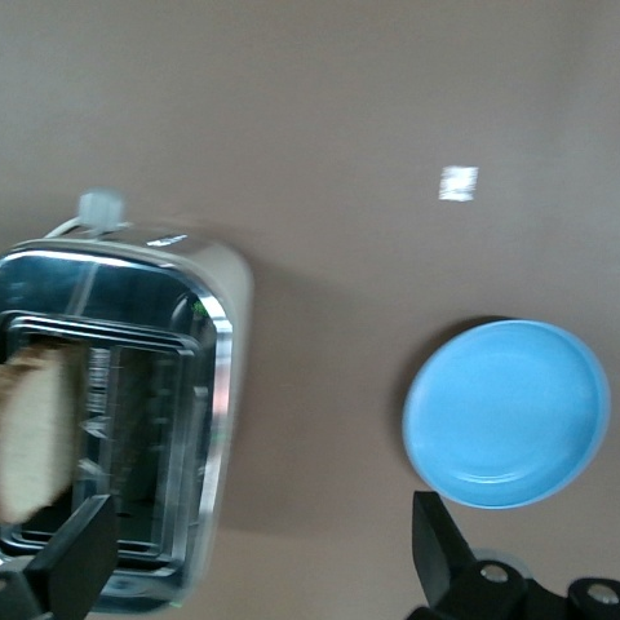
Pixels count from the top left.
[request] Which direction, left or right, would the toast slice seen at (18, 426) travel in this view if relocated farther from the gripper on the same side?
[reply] Left
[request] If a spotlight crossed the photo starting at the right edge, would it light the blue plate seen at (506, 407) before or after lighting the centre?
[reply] Before
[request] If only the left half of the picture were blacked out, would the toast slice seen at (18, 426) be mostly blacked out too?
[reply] Yes
